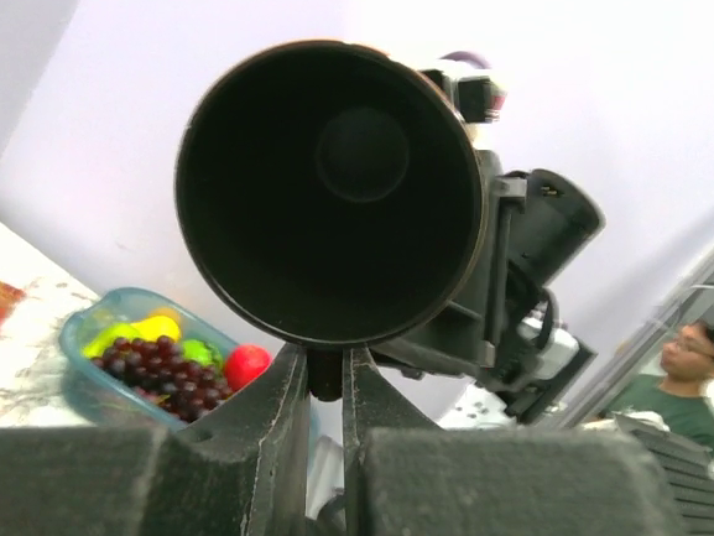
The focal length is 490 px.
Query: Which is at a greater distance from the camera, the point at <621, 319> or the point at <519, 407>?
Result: the point at <621, 319>
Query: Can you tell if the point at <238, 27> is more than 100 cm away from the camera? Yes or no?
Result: no
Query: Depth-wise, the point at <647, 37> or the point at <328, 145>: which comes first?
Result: the point at <328, 145>
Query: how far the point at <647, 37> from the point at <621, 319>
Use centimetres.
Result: 40.9 cm
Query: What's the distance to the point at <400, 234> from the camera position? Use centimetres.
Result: 14.7 cm
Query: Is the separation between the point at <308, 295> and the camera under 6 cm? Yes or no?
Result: no
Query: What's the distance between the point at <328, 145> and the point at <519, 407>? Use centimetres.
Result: 48.5 cm
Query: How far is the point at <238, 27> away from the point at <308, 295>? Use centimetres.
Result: 74.1 cm
